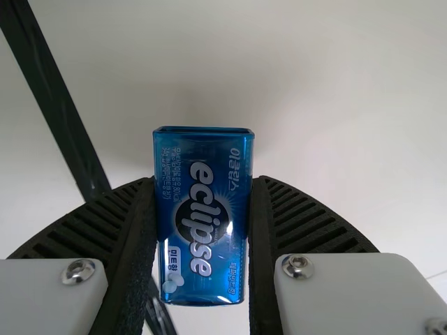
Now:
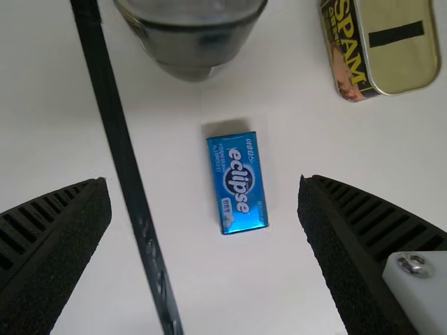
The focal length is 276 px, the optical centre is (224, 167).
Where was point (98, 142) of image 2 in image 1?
[0, 55]
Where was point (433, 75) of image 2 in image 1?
out of view
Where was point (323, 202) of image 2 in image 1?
on the gripper
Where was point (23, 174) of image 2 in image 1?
out of view
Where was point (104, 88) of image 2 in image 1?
out of view
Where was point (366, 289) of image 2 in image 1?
on the gripper
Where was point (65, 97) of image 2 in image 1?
out of view
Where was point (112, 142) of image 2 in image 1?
[21, 53]
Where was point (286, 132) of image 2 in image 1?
[284, 16]
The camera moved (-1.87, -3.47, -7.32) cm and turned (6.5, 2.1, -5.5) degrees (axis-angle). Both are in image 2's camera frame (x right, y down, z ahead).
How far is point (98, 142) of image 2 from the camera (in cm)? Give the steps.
In image 1: (0, 55)
Lens distortion: small
Corrected for the turn = (0, 55) rotated by (-6.5, -2.1, 5.5) degrees = (3, 66)
Parallax in x = 3 − 98 = -95 px
Pixels from centre = 3 − 224 = -221 px
Depth = (focal length × move right − pixels from centre × move ahead) ÷ parallax = (276 × (-1.87) − (-221) × (-7.32)) ÷ (-95) = (-516.12 − 1617.72) ÷ (-95) = -2133.84 ÷ (-95) = 22.5 cm
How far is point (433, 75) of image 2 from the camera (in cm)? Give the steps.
In image 1: out of view, so can't triangulate
Estimated depth ≈ 19.8 cm
